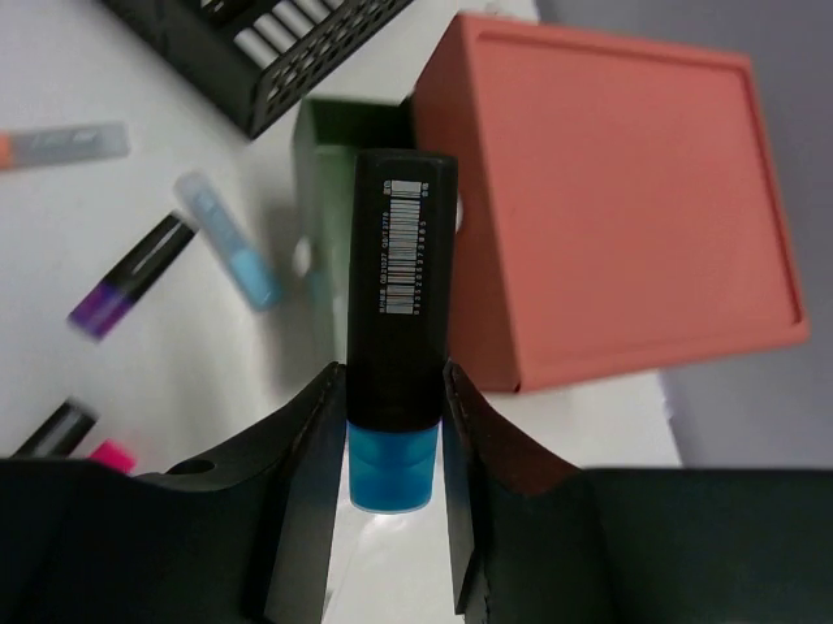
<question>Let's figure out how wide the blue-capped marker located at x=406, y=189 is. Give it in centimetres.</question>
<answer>2.5 centimeters</answer>
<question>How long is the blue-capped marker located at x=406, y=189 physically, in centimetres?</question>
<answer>9.4 centimeters</answer>
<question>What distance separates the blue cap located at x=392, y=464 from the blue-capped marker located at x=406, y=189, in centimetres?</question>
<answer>7.1 centimeters</answer>
